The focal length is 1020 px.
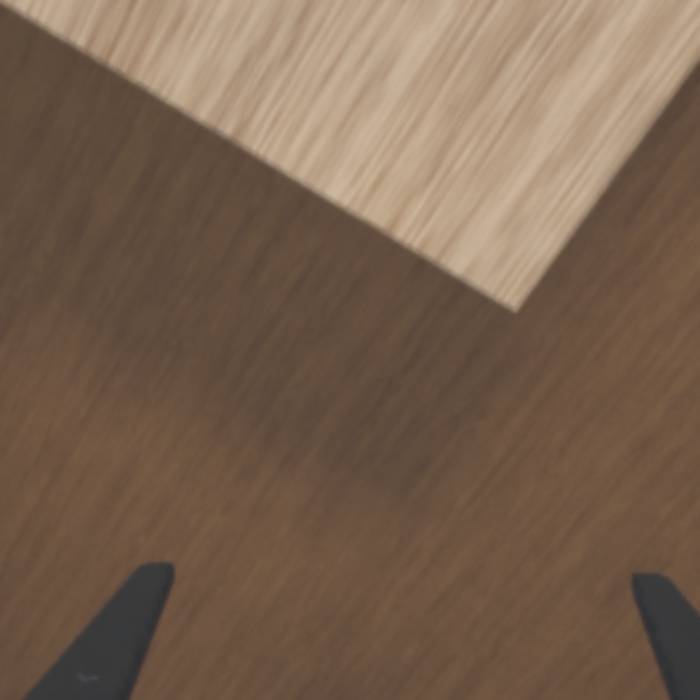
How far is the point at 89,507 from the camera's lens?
54.15 inches

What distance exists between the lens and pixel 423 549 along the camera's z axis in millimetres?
1352

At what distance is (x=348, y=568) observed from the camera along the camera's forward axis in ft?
4.51

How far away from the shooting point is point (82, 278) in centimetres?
123.8

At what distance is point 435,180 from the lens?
0.929ft

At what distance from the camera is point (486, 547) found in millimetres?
1341

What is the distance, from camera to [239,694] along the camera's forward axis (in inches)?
58.34

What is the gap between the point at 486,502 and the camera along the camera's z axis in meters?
1.31

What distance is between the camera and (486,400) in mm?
1253
